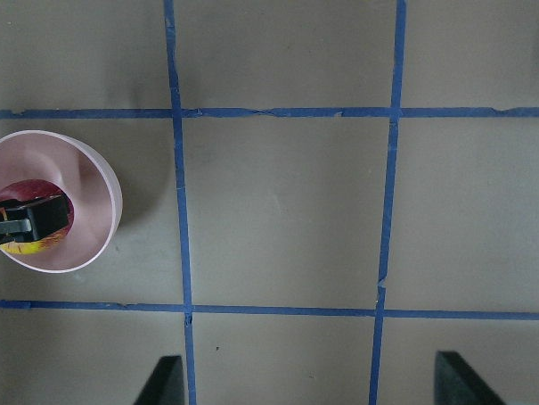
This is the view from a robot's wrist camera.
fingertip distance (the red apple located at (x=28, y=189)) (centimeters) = 37.0
